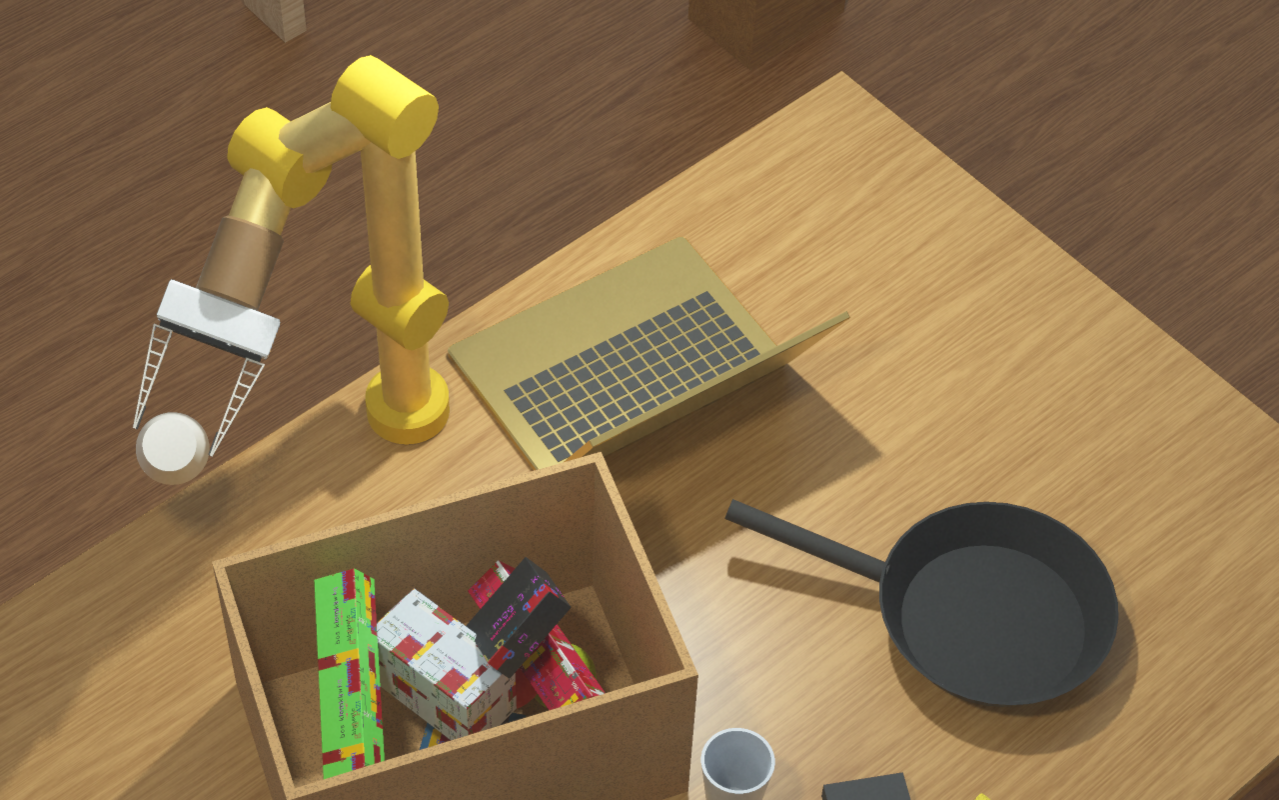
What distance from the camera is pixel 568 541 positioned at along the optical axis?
248.2cm

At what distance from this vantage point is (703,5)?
4069 millimetres

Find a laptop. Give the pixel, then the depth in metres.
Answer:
[621,356], 2.730 metres

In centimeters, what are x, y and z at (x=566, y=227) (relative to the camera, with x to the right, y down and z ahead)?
(-11.3, -26.4, 385.7)

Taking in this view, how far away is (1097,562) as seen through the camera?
2.548 meters

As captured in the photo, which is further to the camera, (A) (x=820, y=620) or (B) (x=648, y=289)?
(B) (x=648, y=289)

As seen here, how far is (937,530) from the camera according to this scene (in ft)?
8.476

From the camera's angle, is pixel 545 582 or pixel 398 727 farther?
pixel 398 727

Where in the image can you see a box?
(518,617)

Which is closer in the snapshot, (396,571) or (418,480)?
(396,571)

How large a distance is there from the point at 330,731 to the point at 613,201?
1.753 metres

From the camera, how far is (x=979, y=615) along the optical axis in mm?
2553

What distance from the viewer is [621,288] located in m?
2.788

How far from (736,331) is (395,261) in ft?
1.520

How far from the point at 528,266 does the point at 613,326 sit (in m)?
1.069

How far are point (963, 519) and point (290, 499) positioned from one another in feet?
2.294

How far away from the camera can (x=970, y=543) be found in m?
2.602

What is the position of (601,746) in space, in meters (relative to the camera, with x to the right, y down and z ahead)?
(-0.035, 0.316, 2.293)

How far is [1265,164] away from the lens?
397.3cm
